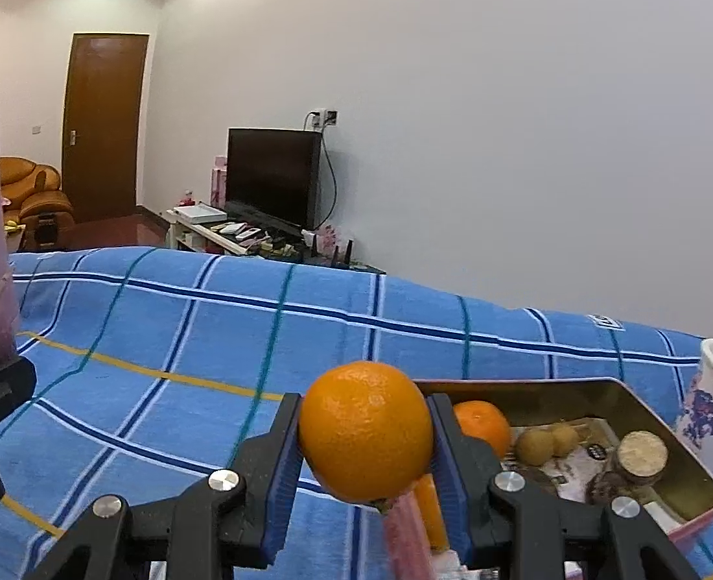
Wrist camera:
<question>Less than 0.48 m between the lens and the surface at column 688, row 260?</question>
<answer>Nope</answer>
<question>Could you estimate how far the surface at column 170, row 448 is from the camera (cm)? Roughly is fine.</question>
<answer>22 cm</answer>
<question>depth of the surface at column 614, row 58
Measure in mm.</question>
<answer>878 mm</answer>
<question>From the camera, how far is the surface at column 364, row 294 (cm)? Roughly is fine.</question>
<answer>34 cm</answer>
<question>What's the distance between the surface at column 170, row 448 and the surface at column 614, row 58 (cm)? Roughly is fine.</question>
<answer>138 cm</answer>
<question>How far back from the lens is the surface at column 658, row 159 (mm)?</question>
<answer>863 mm</answer>
